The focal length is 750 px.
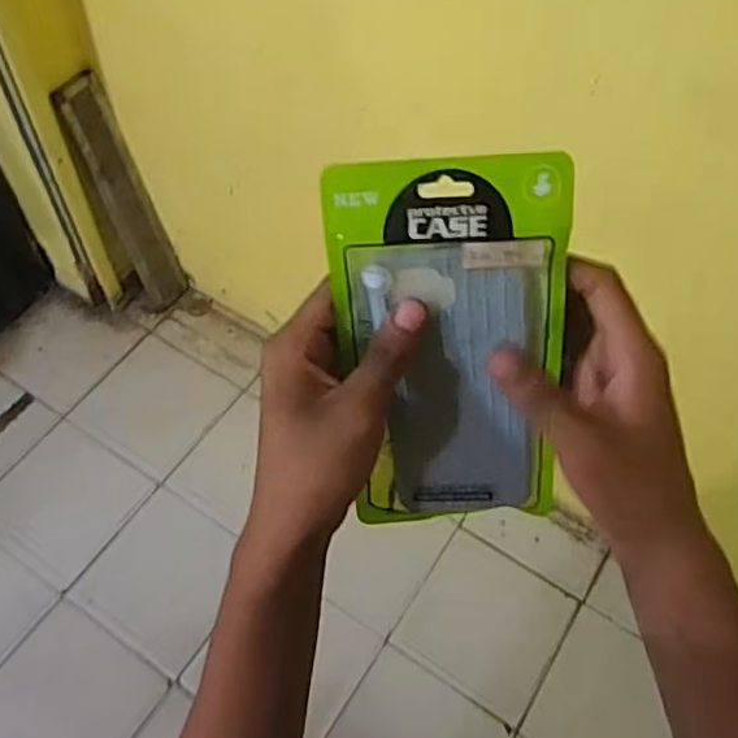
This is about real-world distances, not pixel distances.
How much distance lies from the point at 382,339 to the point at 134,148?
1.518 meters

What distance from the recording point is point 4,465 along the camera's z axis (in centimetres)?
176.2

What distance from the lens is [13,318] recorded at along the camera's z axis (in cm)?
194.9

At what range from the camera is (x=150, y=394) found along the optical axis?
1.843 metres

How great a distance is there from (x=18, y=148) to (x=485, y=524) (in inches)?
51.31

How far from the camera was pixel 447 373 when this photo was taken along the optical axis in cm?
39.0

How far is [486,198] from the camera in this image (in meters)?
0.346

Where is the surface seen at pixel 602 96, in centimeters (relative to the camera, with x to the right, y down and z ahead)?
(29.4, -34.3, 95.8)

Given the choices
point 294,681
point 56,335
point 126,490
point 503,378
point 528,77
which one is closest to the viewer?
point 503,378

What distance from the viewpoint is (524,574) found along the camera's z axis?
164.6 cm

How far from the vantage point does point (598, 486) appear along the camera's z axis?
1.169ft

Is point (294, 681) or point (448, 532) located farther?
point (448, 532)

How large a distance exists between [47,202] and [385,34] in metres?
0.948

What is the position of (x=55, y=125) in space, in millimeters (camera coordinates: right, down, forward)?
(-629, -488, 1508)

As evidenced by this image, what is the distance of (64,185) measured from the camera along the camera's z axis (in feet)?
5.290

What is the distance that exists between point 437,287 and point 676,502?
15.3 centimetres

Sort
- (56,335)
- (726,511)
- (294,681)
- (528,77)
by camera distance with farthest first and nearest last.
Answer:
1. (56,335)
2. (726,511)
3. (528,77)
4. (294,681)

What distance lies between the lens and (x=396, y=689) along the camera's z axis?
1534 mm

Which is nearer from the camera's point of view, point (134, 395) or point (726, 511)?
point (726, 511)

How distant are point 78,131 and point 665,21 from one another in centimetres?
119.4

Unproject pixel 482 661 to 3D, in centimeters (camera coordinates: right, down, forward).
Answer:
(24.8, 64.1, 164.9)

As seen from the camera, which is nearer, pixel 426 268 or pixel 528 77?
pixel 426 268

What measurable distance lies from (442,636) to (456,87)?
1.175 metres
